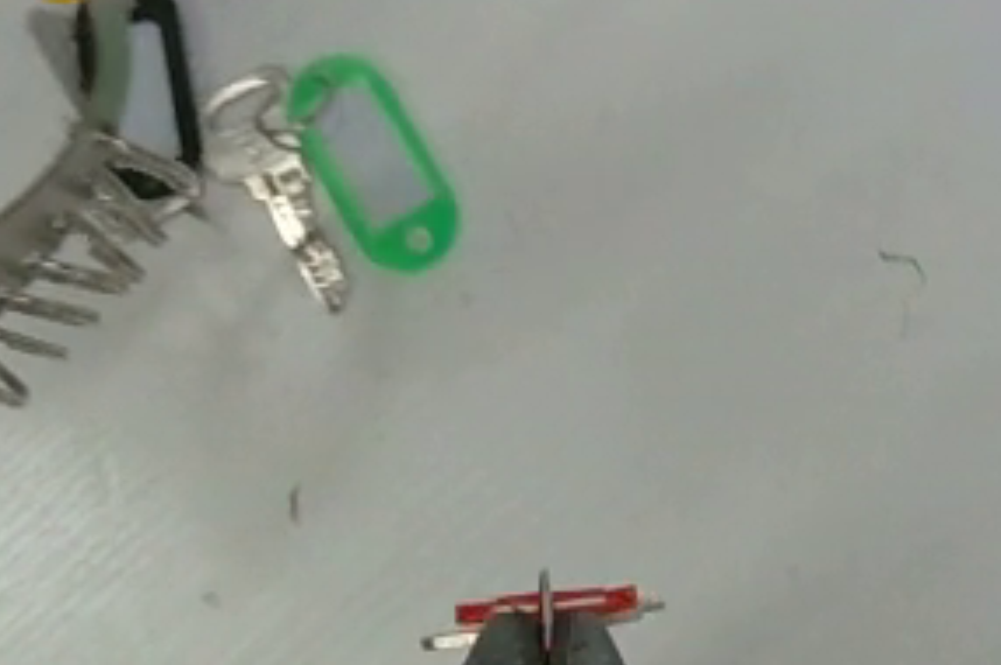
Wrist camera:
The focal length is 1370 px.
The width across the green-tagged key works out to 2.3 centimeters.
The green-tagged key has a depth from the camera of 28.5 centimeters.
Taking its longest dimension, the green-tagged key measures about 4.9 centimeters.
